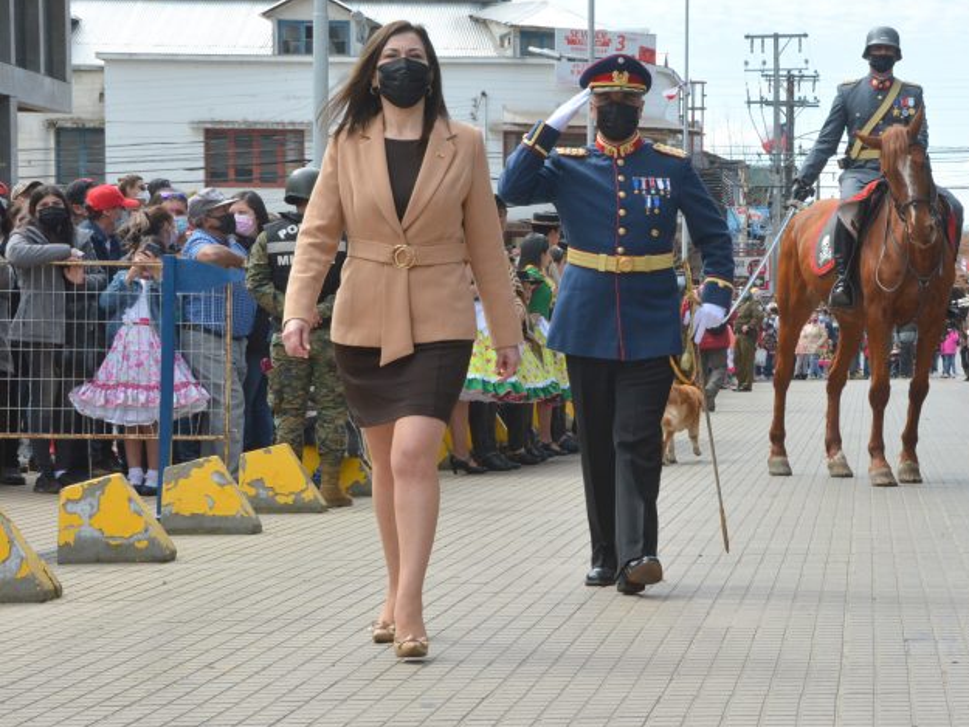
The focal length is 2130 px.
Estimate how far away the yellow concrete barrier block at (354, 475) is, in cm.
1471.9
